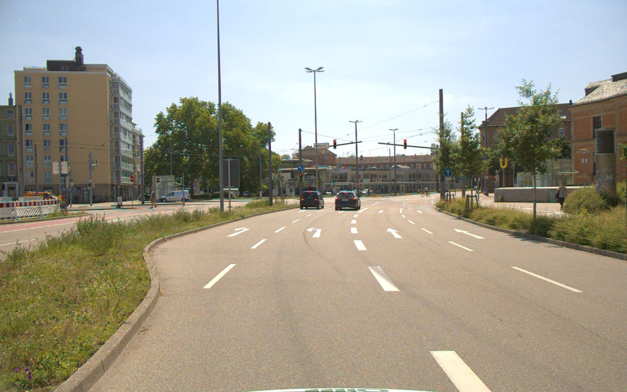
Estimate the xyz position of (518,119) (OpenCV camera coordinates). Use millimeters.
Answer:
(7497, -2645, 19828)

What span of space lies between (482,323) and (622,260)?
7.79 meters

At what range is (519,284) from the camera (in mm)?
9075

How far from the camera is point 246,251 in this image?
1384cm

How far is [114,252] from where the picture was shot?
1270 centimetres

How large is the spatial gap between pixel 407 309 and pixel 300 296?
1757mm

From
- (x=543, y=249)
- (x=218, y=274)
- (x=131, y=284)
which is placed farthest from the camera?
(x=543, y=249)

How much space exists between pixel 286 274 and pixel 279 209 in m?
30.3

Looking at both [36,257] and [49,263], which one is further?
[36,257]

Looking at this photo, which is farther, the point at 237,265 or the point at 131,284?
the point at 237,265

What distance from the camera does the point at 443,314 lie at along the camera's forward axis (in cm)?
682

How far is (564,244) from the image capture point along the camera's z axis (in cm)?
1562

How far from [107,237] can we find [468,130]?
23.6 m

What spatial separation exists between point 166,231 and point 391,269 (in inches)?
365

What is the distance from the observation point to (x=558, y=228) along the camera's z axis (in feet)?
53.6

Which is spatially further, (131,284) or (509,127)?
(509,127)

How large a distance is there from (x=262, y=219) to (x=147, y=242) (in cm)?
1513

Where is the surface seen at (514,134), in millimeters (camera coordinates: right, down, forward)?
(7372, -2103, 19889)

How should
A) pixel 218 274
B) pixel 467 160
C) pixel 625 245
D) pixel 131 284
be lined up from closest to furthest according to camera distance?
pixel 131 284
pixel 218 274
pixel 625 245
pixel 467 160

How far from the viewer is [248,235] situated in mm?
19053

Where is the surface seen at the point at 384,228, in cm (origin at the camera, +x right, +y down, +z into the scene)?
(284, 148, 2283)

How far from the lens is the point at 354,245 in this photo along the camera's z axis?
15.6 m

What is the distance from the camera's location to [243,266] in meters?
11.1
